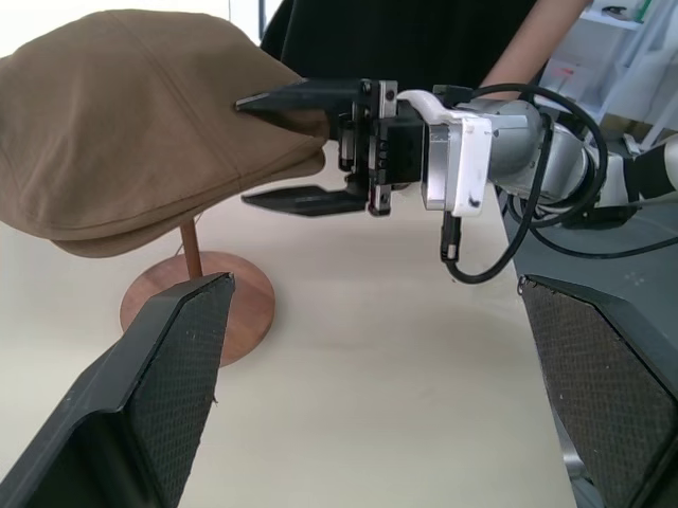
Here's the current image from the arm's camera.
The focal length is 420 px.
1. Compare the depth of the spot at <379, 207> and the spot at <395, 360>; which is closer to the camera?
the spot at <379, 207>
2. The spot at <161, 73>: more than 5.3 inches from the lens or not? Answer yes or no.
yes
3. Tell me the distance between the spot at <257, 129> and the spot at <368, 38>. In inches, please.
~17.6 inches
